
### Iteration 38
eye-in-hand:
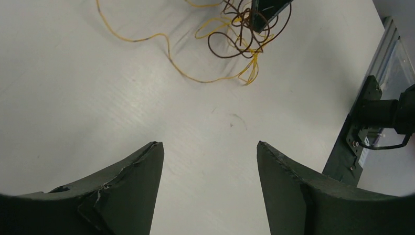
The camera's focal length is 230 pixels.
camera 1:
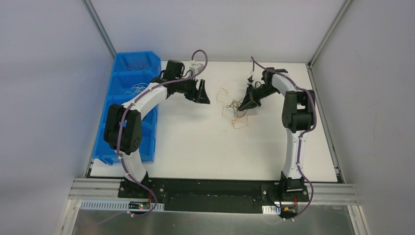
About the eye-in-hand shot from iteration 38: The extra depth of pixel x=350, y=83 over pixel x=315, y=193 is 42.0 cm.

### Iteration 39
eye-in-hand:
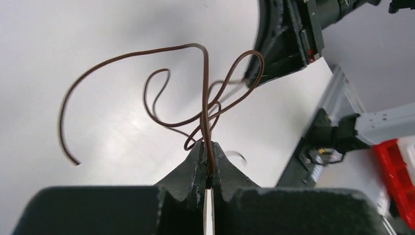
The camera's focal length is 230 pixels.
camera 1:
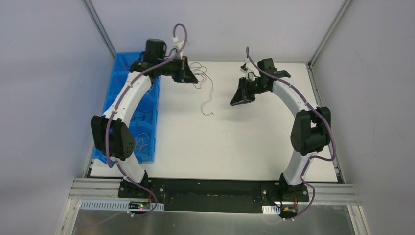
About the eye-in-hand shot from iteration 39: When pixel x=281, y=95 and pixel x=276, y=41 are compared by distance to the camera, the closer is pixel x=276, y=41.
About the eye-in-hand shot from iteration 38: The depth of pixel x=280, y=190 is 9.8 cm.
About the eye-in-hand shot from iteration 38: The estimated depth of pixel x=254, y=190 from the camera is 34.1 cm.
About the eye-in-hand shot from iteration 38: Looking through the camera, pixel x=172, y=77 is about 27.5 cm away.
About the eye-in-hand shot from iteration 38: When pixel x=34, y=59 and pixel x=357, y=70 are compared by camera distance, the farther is pixel x=357, y=70.
